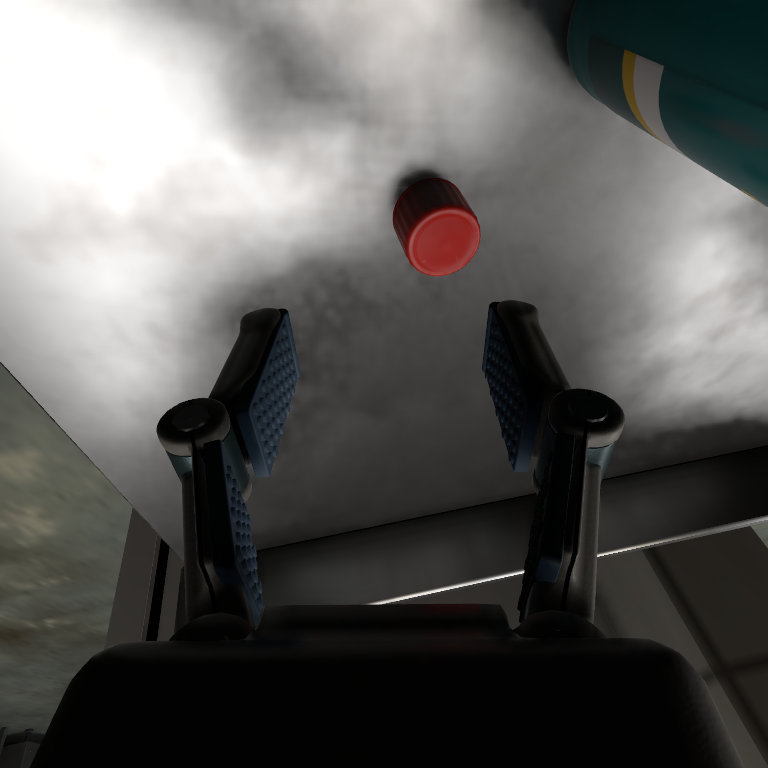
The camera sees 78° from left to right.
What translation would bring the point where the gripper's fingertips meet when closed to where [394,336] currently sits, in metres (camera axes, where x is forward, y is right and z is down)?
(0.143, 0.005, -0.022)

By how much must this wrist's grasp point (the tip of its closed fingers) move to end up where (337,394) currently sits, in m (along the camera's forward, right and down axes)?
(0.169, -0.032, 0.013)

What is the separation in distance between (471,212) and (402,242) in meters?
0.03

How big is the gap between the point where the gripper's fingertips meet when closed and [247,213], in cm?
12.0

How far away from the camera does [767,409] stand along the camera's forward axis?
1.386ft

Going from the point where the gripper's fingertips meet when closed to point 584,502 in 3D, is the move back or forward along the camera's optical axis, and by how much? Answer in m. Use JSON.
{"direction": "back", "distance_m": 0.047}

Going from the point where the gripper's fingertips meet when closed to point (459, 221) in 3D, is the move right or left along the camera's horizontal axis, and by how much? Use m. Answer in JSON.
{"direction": "right", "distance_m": 0.031}

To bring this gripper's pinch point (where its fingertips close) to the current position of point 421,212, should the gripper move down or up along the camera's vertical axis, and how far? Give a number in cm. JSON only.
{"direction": "up", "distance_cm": 6.6}

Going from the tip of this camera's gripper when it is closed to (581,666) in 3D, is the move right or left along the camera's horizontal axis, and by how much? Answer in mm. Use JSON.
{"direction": "right", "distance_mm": 19}

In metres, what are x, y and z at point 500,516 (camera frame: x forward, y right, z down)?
(0.438, 0.108, 0.123)

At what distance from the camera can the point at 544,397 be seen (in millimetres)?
109

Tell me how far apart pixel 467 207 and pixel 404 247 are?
31 millimetres

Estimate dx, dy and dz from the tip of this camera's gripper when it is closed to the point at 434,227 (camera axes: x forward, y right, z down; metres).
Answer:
(0.066, 0.020, -0.060)

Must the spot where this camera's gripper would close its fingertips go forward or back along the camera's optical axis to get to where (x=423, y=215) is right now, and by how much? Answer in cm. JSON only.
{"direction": "forward", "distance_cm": 6.2}

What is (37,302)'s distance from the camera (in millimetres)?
223

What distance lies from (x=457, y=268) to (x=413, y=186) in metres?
0.04

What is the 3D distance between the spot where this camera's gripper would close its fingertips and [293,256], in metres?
0.12

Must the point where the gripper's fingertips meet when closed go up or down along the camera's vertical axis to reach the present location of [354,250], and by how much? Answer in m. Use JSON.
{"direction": "up", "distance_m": 0.060}

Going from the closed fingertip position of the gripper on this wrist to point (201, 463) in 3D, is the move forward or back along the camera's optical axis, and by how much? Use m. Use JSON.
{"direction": "back", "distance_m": 0.042}

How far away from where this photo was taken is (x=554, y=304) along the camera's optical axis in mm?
284
